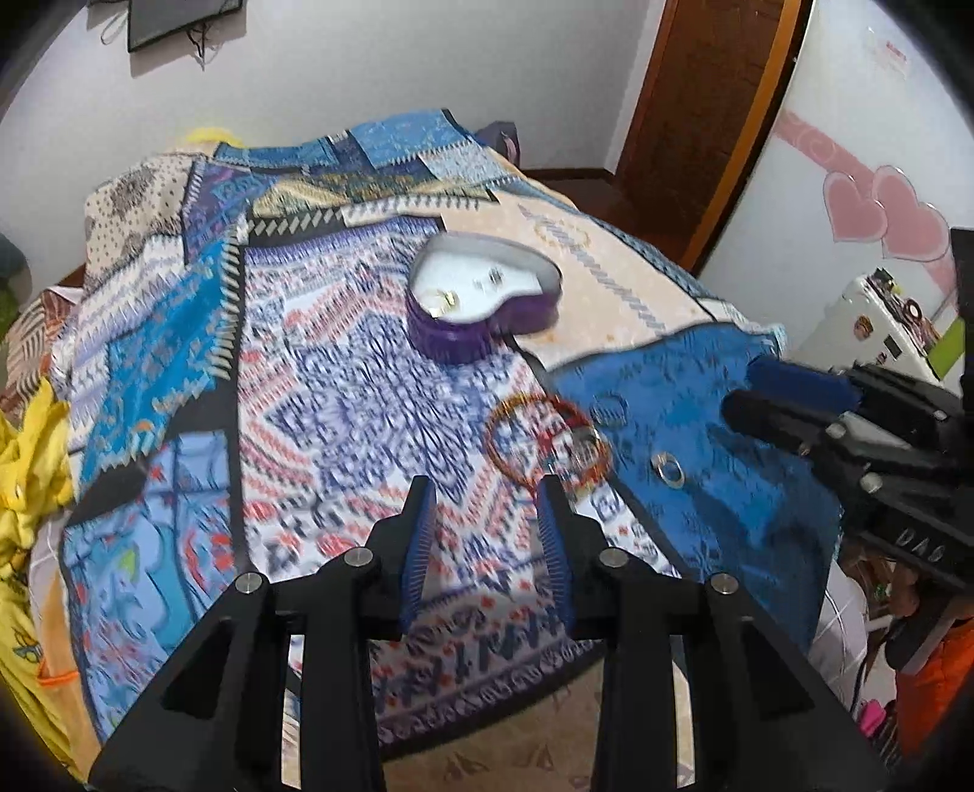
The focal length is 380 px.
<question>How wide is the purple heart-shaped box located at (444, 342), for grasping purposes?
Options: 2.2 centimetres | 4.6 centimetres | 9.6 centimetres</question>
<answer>9.6 centimetres</answer>
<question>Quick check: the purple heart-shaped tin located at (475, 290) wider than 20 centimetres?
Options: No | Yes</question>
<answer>No</answer>
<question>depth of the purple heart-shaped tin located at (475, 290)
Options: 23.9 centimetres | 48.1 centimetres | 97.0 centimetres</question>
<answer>23.9 centimetres</answer>
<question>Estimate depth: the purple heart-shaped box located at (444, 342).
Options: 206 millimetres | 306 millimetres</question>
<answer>206 millimetres</answer>
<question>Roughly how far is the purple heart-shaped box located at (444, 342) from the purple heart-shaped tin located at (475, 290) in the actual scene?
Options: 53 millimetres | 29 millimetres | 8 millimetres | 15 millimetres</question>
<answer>53 millimetres</answer>
